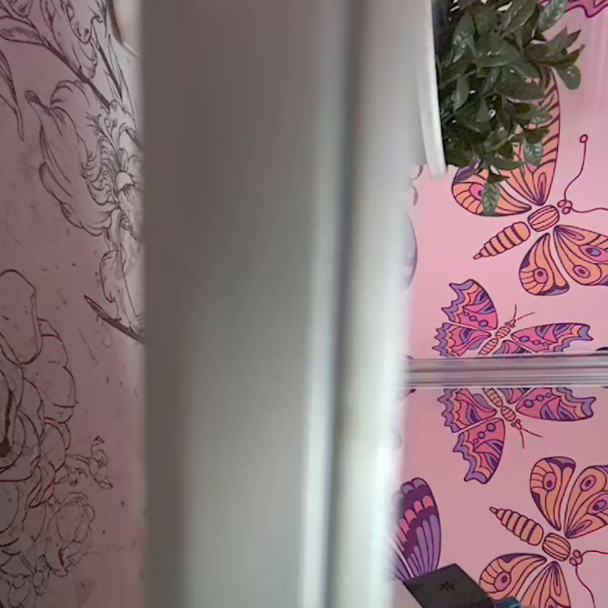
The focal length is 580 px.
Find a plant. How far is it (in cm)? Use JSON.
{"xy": [498, 56], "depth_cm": 33.3}
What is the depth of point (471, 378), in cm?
89.5
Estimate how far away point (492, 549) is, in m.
0.78
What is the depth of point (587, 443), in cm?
80.3
